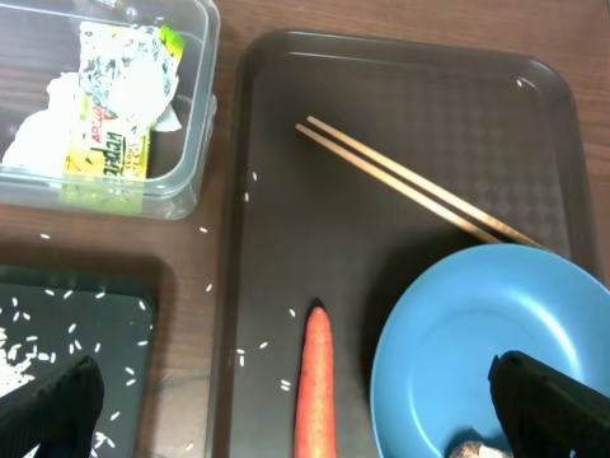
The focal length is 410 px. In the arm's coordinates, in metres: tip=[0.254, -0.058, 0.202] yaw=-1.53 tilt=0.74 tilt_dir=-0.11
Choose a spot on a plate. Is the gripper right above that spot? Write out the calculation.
Plate: at (502, 299)
Where the gripper would land: (256, 354)
Error right in the image ≈ 0.185 m
Error up in the image ≈ 0.040 m
Image right, in the arm's axes = (cos(yaw), sin(yaw)) = (cos(-1.53), sin(-1.53)) = (0.041, -0.999)
Image up, in the arm's axes = (-sin(yaw), cos(yaw)) = (0.999, 0.041)
Move = error right × image right + error up × image up = 0.185 × (0.041, -0.999) + 0.040 × (0.999, 0.041) = (0.048, -0.183) m
Target = tip + move = (0.254, -0.058) + (0.048, -0.183) = (0.302, -0.241) m
Length of the move = √(0.048² + (-0.183)²) = 0.189 m
Lined up (within 0.02 m)? 0.189 ≥ 0.02, so no
